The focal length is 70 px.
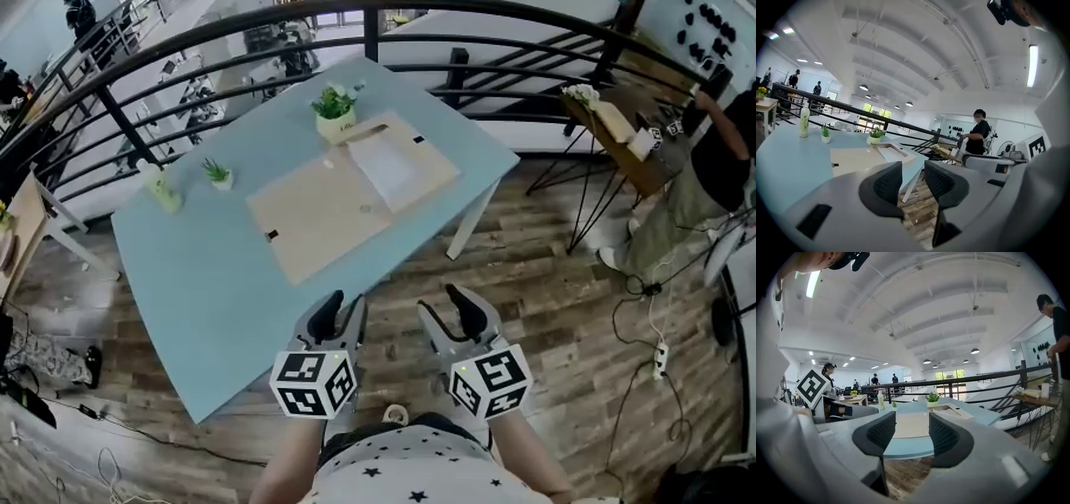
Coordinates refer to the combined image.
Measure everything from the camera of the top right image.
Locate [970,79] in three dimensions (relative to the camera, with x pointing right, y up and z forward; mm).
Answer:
(2546, 2053, 2531)

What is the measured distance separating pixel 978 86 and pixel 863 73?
7067 mm

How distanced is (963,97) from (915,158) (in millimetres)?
4088

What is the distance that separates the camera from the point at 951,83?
134.05 inches

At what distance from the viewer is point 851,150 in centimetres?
39.8

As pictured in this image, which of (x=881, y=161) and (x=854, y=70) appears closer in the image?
(x=881, y=161)

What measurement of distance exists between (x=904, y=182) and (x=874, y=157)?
0.263 m

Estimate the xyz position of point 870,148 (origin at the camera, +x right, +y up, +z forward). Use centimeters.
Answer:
(-34.8, -18.6, 55.3)

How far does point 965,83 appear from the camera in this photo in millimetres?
2926

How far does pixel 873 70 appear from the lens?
373.4 cm

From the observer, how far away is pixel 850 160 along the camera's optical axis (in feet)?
1.049

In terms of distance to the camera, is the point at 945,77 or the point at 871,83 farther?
the point at 871,83

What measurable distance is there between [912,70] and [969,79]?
2749mm

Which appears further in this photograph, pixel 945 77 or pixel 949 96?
pixel 949 96

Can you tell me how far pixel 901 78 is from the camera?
4.402 m

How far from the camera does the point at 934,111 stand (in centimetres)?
457.2

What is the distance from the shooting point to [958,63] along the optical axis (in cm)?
203.7
